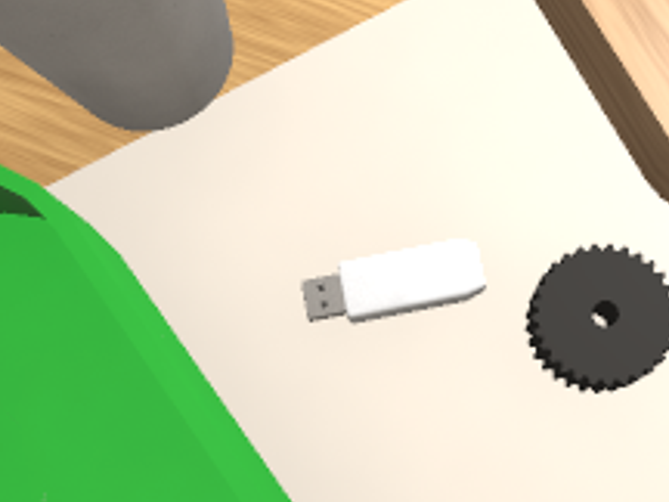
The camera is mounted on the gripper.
As the crow flies, the point at (82,354) to the gear at (617,302) is 16.1 centimeters.
The z-distance from the camera to the USB stick at (397,283) is 21.5 centimeters.
The estimated depth of the gear at (617,302) from the camera is 19.8 centimeters.
Along the camera's viewing axis, the point at (82,354) is 22.8 centimeters out.
Seen from the camera, the point at (447,305) lies at a depth of 22.1 centimeters.
The real-world distance between the point at (156,252) and the point at (661,438) is approximately 16.5 centimeters.
